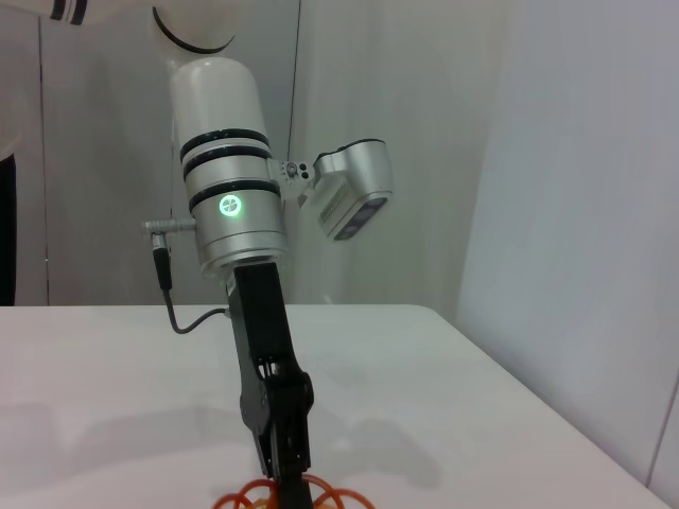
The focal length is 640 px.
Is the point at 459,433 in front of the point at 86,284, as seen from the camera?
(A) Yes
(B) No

(A) Yes

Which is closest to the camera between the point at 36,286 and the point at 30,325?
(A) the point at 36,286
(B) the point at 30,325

(B) the point at 30,325

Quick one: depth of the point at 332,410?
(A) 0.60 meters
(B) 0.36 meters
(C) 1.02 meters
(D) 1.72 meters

(A) 0.60 meters

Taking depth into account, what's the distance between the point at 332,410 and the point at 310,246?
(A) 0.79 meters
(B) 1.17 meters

(B) 1.17 meters

